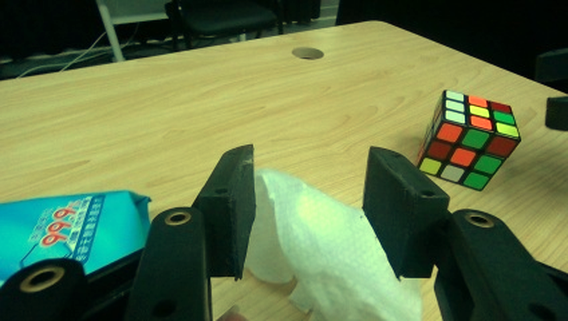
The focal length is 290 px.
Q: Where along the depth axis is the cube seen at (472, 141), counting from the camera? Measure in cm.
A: ~22.3 centimeters
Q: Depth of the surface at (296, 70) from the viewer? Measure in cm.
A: ~40.4 centimeters
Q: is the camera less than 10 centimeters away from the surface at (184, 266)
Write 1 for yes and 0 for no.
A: 1
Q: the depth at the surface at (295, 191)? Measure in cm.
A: ~14.2 centimeters
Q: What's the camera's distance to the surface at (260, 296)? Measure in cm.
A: ~17.1 centimeters
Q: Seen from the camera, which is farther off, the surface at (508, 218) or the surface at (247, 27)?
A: the surface at (247, 27)
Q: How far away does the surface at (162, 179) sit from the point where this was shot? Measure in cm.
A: ~23.6 centimeters
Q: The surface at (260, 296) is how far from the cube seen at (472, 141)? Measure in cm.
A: ~19.3 centimeters
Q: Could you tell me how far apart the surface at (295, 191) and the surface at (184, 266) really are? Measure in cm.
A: ~9.0 centimeters
